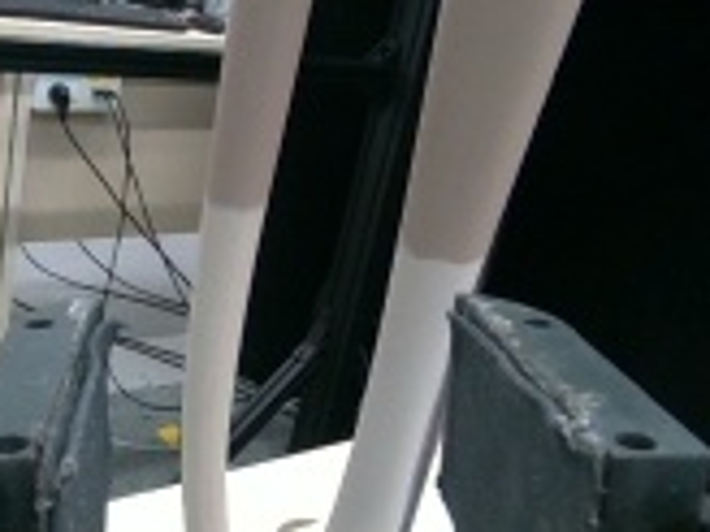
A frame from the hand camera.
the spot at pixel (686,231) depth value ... 4 feet.
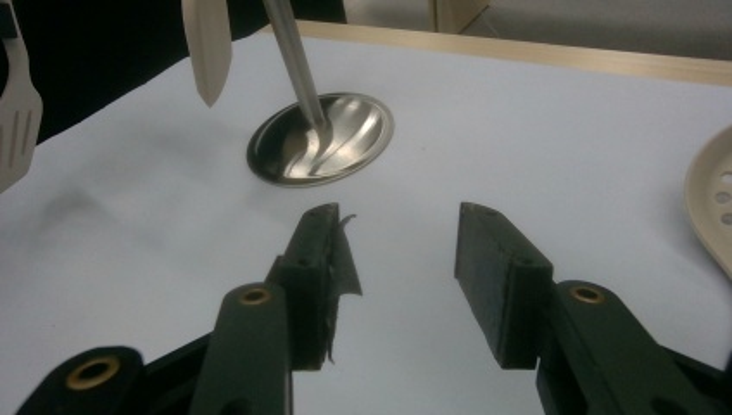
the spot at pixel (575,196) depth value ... 1 foot.
